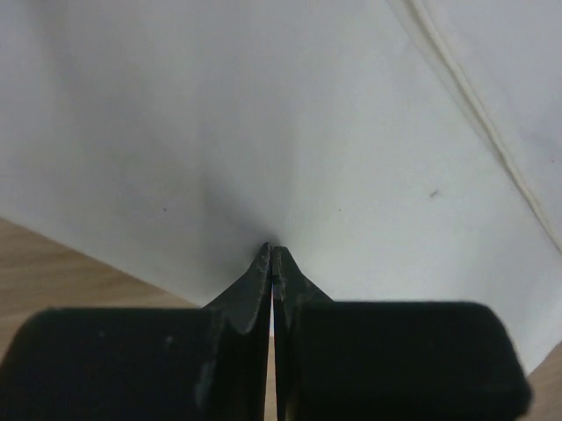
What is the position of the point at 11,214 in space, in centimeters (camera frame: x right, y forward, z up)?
(-8.5, 10.7, -0.1)

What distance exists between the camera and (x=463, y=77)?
14.5 centimetres

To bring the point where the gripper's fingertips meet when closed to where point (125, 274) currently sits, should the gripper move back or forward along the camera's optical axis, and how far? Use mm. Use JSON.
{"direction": "back", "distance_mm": 20}

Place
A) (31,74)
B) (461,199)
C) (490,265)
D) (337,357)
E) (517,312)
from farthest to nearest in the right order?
1. (517,312)
2. (490,265)
3. (461,199)
4. (31,74)
5. (337,357)

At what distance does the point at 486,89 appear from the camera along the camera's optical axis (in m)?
0.152

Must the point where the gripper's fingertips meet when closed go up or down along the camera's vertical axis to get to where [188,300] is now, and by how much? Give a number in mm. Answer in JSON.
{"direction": "down", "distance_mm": 19}

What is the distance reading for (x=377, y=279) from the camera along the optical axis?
17.9 centimetres

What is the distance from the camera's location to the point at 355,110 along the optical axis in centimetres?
13.5

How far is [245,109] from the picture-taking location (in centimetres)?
12.0

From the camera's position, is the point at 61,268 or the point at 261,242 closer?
the point at 61,268

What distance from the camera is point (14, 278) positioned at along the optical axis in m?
0.115

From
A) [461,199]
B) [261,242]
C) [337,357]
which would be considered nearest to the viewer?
[337,357]

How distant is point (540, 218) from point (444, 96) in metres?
0.118

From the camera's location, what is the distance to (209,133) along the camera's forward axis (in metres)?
0.119

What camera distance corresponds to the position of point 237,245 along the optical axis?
14.1 cm

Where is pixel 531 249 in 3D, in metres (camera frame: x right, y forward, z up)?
(0.160, 0.218, -0.024)

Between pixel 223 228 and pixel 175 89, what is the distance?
0.177 feet

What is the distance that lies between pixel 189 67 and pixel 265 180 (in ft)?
0.157

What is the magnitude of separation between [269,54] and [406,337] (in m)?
0.107

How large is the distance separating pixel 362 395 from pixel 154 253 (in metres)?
0.115

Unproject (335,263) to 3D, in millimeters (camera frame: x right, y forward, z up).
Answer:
(25, 165, -24)

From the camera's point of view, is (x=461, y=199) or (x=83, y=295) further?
(x=461, y=199)

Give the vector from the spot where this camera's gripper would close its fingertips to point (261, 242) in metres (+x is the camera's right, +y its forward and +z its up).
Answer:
(-0.005, -0.004, 0.006)

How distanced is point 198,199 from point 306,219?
0.047 meters

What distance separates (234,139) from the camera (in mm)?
123

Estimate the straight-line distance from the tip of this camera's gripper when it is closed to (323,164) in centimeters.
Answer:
4.4

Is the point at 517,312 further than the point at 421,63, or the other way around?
the point at 517,312
